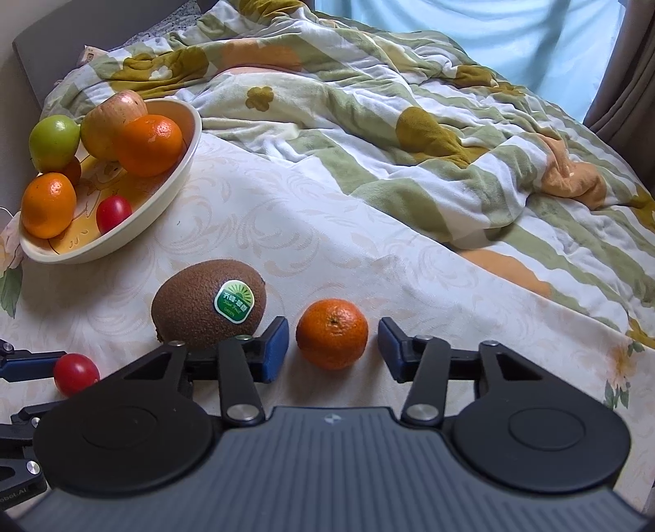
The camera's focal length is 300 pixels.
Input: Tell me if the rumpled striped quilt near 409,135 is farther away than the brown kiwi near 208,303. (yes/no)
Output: yes
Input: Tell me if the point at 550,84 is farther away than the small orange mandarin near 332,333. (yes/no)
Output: yes
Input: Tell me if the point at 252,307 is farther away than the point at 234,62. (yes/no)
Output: no
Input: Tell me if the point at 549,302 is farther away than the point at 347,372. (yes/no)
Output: yes
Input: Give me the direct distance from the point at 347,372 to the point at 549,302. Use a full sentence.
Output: The segment joining the point at 347,372 and the point at 549,302 has a length of 161 millimetres.
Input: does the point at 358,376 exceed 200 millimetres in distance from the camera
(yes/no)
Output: no
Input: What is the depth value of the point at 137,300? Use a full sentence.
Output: The distance between the lens and the point at 137,300 is 166 millimetres.
